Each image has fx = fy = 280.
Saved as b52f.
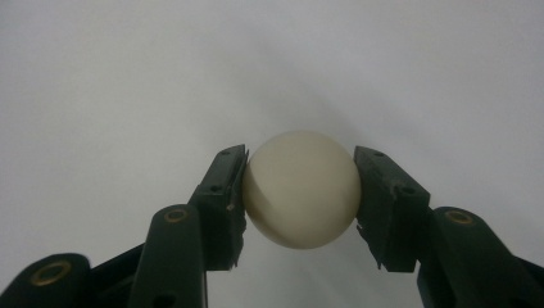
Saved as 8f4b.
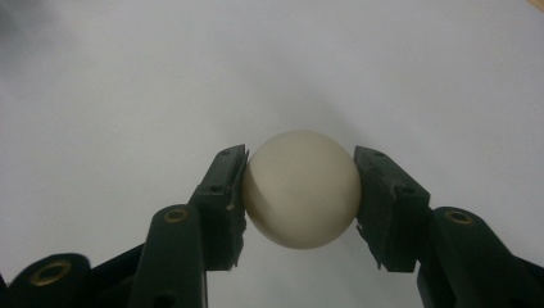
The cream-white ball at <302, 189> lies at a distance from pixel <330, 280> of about 0.151 meters.
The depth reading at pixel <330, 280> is 0.206 meters.
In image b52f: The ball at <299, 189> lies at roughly 0.084 meters from the camera.
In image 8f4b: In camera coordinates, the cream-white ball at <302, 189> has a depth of 0.084 meters.
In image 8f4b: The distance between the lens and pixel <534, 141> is 0.232 meters.
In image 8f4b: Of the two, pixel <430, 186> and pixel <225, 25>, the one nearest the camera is pixel <430, 186>.
